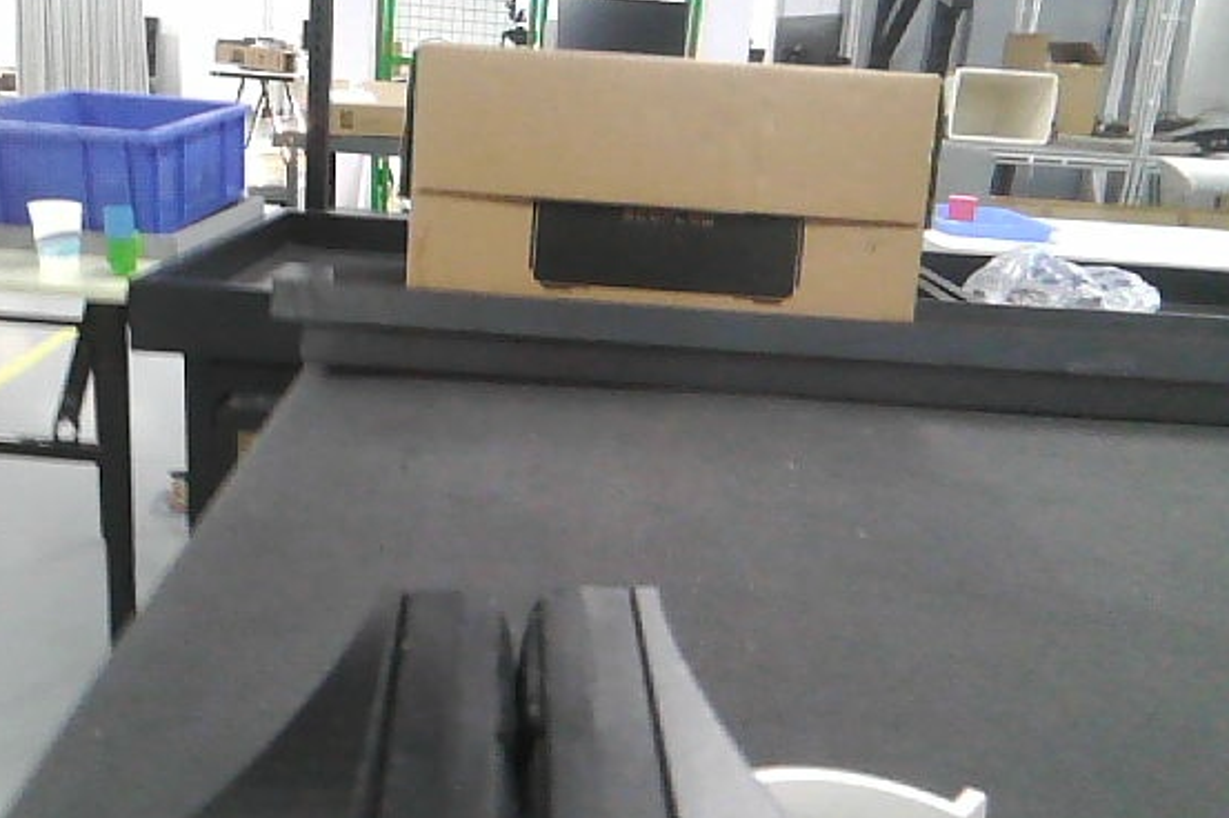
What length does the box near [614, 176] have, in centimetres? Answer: 46.0 cm
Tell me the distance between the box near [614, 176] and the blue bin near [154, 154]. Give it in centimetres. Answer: 81.7 cm
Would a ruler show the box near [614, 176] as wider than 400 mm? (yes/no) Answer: No
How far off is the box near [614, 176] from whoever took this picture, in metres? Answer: 0.981 m
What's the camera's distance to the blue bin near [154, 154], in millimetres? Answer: 1541 mm
